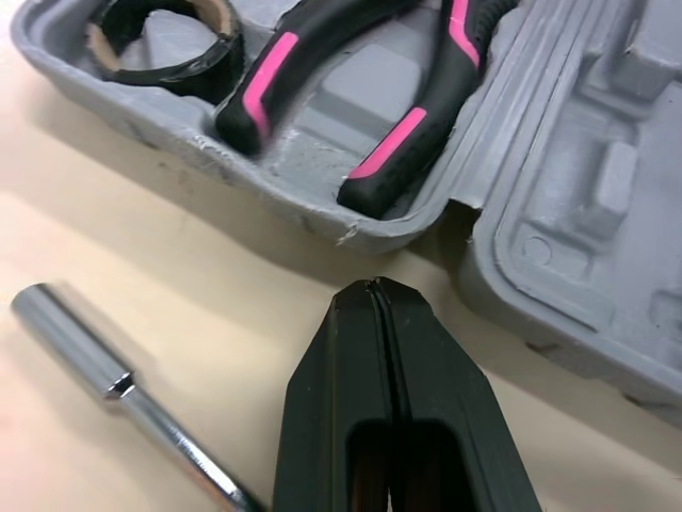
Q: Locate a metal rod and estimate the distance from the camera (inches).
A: (116, 383), 4 inches
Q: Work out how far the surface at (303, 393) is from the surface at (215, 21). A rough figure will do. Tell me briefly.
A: From the surface at (303, 393) to the surface at (215, 21) it is 4 inches.
